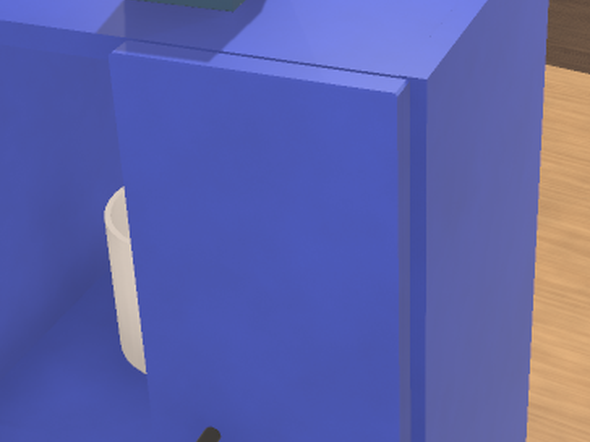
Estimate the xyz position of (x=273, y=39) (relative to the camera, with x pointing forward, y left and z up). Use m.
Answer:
(0.525, 0.008, 0.070)

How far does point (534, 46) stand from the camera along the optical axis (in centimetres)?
65.0

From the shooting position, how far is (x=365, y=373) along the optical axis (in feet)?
1.798

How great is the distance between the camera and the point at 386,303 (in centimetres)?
52.7

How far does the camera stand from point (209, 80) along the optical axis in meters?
0.507

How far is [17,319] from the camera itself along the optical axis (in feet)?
2.321

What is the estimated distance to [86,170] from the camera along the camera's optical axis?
2.448 feet

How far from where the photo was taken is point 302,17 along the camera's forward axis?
54.3 cm

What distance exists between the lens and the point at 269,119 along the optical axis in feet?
1.657

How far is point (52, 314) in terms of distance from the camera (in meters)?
0.739
